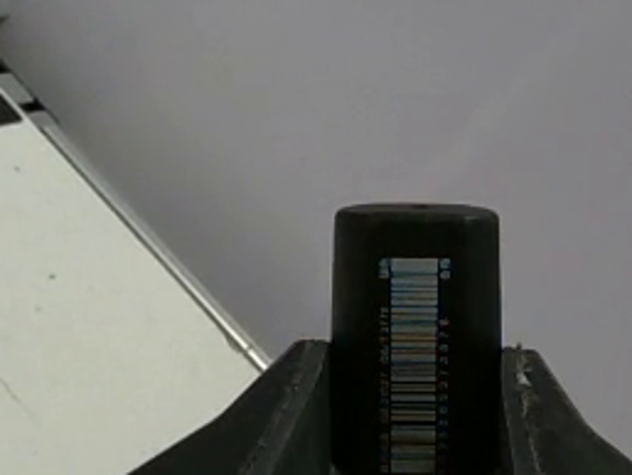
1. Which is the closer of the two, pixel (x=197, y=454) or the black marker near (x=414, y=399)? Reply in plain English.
Pixel (x=197, y=454) sits closer.
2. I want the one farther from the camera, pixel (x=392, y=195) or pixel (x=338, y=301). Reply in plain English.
That's pixel (x=392, y=195).
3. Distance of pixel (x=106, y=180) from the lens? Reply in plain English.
Depth: 58.6cm.
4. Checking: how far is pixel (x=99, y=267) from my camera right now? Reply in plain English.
Roughly 48.4cm from the viewpoint.
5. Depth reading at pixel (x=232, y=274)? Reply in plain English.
I'd estimate 55.9cm.
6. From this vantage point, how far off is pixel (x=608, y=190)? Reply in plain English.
That's 45.8cm.
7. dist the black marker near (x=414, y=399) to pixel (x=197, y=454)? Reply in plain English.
Close to 4.3cm.
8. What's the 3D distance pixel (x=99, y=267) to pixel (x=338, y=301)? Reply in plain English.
Best guess: 35.9cm.
